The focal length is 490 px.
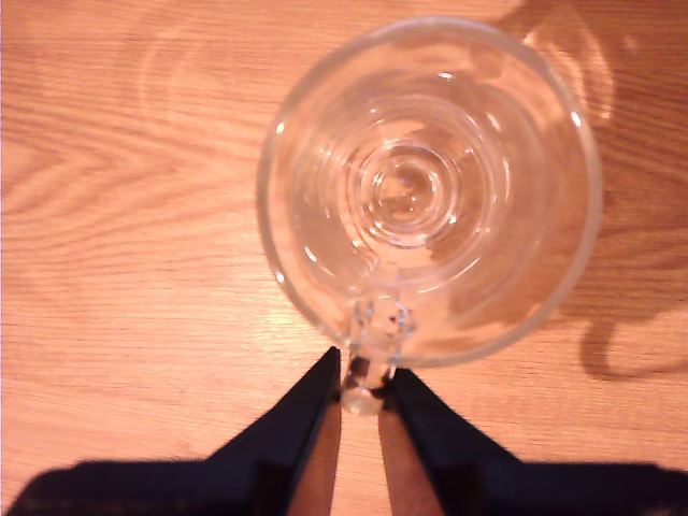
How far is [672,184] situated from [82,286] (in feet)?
0.858

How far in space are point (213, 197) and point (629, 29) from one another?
181 millimetres

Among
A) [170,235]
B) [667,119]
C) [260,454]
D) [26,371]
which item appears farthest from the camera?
[26,371]

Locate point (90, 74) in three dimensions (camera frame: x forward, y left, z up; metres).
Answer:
(0.223, 0.118, 0.083)

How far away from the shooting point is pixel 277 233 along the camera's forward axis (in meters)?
0.214

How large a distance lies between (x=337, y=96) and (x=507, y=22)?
0.072m

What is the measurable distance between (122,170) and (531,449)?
0.221 m

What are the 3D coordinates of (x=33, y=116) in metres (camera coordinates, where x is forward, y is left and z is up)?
(0.230, 0.148, 0.066)

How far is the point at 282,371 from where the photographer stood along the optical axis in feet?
0.743

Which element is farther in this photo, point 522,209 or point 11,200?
point 11,200

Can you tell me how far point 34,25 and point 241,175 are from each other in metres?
0.120

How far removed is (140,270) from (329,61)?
129mm

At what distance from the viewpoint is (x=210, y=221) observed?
0.730ft

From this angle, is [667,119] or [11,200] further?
[11,200]

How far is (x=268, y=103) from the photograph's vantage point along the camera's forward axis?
21.1 centimetres

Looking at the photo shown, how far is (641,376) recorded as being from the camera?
0.658 ft

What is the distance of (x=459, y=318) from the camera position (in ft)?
0.686

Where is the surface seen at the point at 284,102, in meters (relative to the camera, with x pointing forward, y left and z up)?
(0.209, 0.028, 0.067)

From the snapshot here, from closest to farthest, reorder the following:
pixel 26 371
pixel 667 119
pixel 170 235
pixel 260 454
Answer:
1. pixel 260 454
2. pixel 667 119
3. pixel 170 235
4. pixel 26 371

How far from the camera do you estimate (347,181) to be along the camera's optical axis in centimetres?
20.0

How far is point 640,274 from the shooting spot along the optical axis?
195 mm

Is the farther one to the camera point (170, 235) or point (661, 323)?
point (170, 235)

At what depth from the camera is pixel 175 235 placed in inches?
8.91
